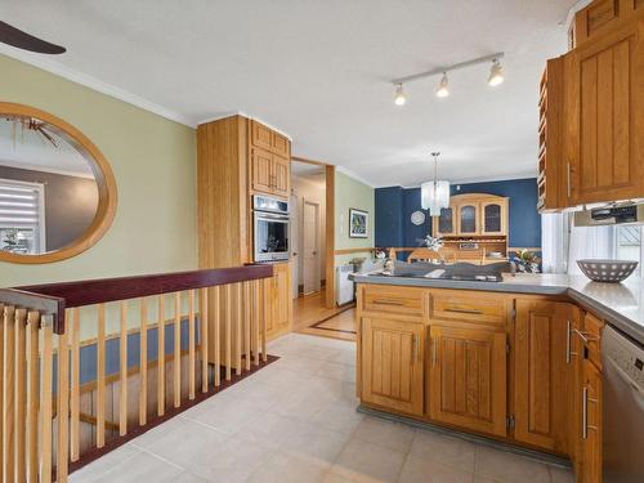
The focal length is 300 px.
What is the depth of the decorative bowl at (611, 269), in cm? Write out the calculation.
Edges: (576, 264), (637, 267)
Real size ≈ 31.3 cm
Size in pixels = √((637 − 576)² + (267 − 264)²) = 61 px
Depth = focal length × real size / size in pixels = 300 × 31.3 / 61 = 153.9 cm
